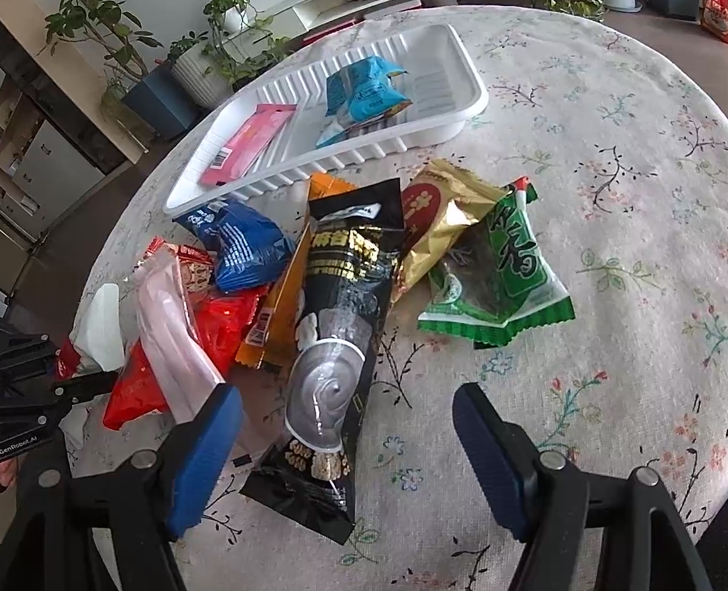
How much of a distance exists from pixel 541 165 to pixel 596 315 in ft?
0.313

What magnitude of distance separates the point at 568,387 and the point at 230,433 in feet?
0.386

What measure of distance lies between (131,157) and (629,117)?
3.230m

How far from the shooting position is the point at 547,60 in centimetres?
22.5

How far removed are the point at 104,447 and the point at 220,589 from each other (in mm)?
155

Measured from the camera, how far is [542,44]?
0.242 meters

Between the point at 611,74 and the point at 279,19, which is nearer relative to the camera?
the point at 611,74

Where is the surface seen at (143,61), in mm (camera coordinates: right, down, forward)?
(-1481, -1614, 1726)

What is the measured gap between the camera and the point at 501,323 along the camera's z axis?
0.432 feet

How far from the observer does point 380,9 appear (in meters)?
1.483

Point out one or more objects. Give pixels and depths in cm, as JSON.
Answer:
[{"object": "black snack bag", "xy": [338, 334], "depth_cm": 12.8}, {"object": "floral cloth", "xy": [637, 182], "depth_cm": 14.2}, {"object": "green bag", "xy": [502, 275], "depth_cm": 13.5}, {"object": "dark blue bag", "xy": [242, 246], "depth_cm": 18.4}, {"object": "blue packet", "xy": [365, 91], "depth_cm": 22.6}, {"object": "orange packet", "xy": [286, 299], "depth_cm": 16.1}]

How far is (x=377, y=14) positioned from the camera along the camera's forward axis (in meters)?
1.505

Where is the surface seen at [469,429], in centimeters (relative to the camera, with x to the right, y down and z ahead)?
(3.1, 3.9, 9.7)

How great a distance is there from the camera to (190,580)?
0.404ft

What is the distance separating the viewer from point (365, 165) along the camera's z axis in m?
0.234

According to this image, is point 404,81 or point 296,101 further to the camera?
point 296,101

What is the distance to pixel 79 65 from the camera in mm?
1694

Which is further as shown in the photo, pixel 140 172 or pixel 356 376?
pixel 140 172
